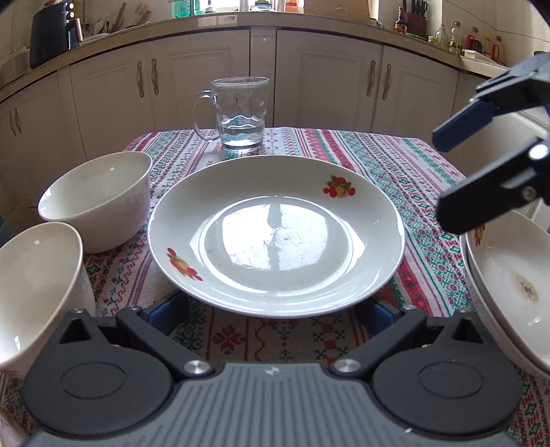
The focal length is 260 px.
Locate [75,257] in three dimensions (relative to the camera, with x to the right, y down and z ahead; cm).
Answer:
(-11.9, 1.5, 12.1)

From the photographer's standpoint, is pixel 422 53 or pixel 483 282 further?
pixel 422 53

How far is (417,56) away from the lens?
67.5 cm

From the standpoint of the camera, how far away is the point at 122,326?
0.255ft

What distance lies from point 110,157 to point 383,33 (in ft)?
2.924

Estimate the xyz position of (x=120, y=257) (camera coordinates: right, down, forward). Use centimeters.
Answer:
(-12.1, 2.1, 17.9)

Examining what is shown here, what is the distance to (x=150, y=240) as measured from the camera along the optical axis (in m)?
0.141

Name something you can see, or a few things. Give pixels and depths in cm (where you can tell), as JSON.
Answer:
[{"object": "glass mug", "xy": [240, 113]}, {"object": "patterned tablecloth", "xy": [406, 161], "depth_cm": 34.1}]

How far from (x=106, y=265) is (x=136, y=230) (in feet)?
0.128

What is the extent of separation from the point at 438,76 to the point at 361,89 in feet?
1.159

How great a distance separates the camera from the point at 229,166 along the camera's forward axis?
0.222 m

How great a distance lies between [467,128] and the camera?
0.414 feet

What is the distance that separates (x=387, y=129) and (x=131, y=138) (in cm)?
101.6

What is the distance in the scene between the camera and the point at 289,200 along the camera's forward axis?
226mm

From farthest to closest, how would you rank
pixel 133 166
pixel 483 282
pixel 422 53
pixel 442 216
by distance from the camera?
pixel 422 53 > pixel 133 166 > pixel 483 282 > pixel 442 216

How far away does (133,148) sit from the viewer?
36.7 centimetres

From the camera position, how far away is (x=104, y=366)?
0.051m

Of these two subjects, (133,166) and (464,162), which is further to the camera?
(464,162)
